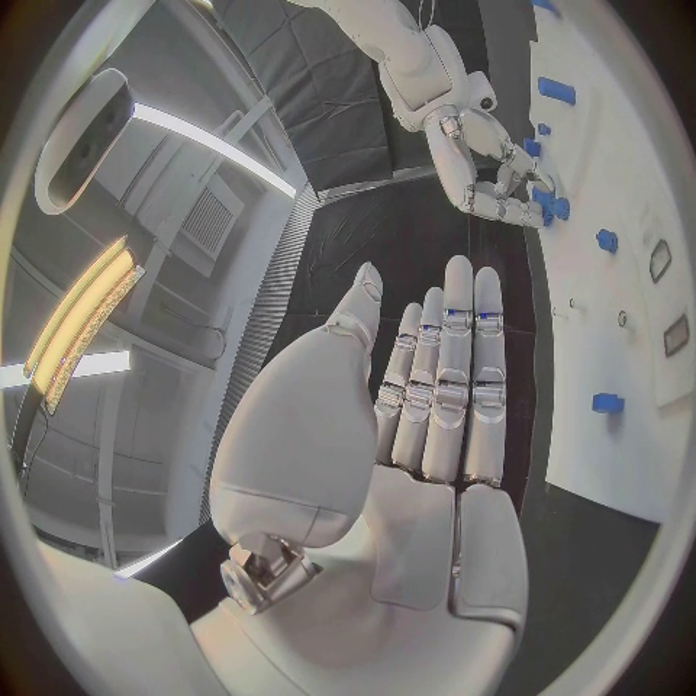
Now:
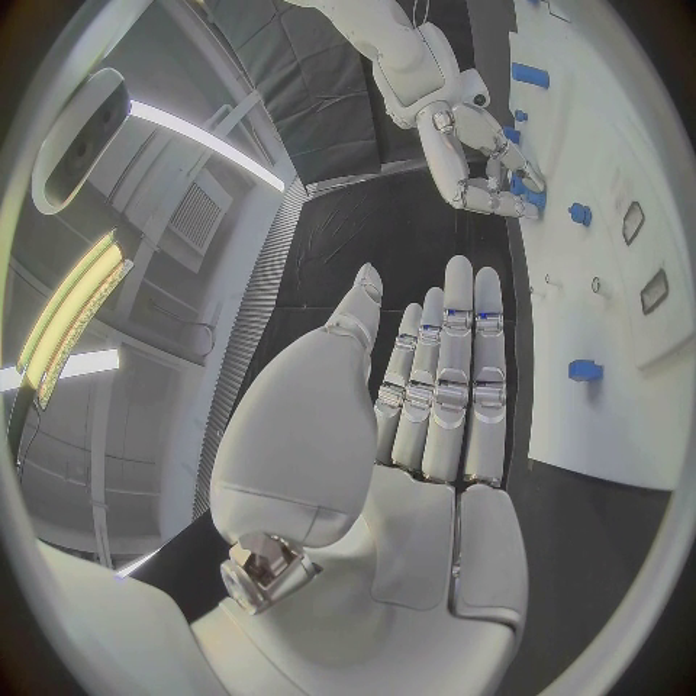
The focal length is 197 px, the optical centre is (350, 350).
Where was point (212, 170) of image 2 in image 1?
[224, 176]
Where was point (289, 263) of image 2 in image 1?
[300, 269]
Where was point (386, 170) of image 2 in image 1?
[397, 177]
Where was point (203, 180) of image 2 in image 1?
[215, 186]
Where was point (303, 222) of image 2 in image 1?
[315, 229]
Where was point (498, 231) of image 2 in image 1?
[510, 239]
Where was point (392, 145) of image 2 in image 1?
[403, 152]
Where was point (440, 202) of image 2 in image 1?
[448, 207]
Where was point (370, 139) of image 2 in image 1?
[381, 146]
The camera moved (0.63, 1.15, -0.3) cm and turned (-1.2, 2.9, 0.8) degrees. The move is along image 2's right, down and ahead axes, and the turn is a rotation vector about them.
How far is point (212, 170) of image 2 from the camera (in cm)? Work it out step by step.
Match in image 1: (224, 176)
Lens distortion: too large to triangulate
Depth ≈ 151.9 cm
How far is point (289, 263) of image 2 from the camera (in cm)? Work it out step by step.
Match in image 1: (300, 269)
Lens distortion: too large to triangulate
Depth ≈ 124.8 cm
